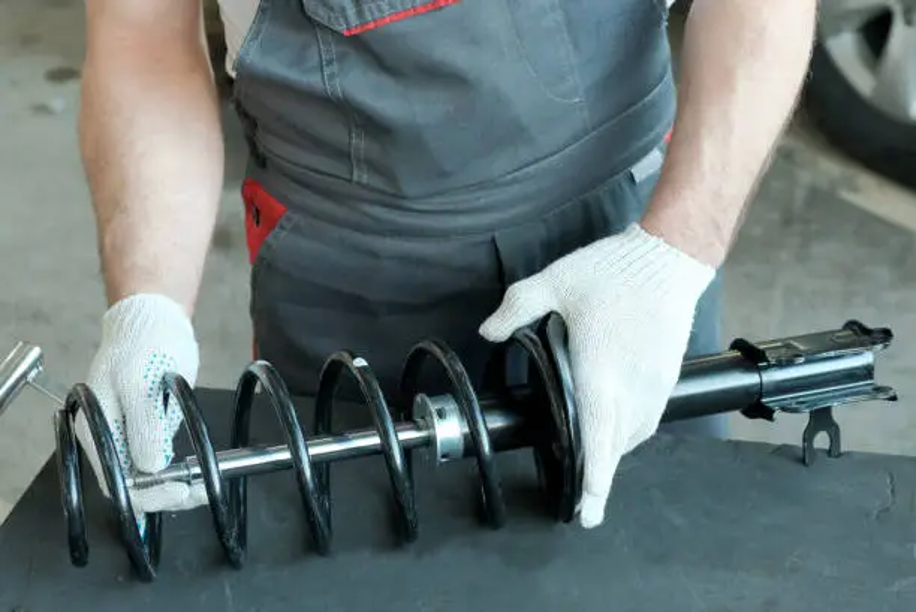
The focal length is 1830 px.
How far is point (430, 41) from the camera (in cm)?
140.7
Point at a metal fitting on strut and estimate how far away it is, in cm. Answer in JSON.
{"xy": [442, 425], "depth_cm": 123.2}
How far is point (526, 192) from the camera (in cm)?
150.6
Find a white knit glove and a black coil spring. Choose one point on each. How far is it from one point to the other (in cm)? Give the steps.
White knit glove: at (612, 341), depth ≈ 127.5 cm
Black coil spring: at (316, 476), depth ≈ 127.2 cm
Difference across the image ≈ 22.6 cm
Depth difference = 127.5 − 127.2 = 0.3 cm
Distance = √(difference across the image² + depth difference²) = √(22.6² + 0.3²) = 22.6 cm
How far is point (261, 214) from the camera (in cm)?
159.4
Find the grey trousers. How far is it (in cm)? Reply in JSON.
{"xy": [427, 286], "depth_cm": 154.8}
